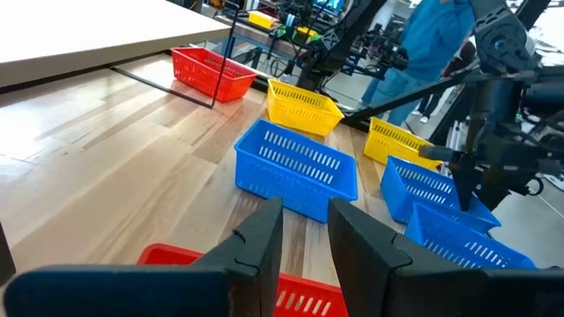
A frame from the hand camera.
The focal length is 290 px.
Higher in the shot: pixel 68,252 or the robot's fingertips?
The robot's fingertips
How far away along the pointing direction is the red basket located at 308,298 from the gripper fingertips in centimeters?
6.6 centimeters
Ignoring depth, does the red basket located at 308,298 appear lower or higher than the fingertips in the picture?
Lower
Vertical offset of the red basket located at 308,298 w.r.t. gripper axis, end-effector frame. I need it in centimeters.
Down: 11.1 centimeters
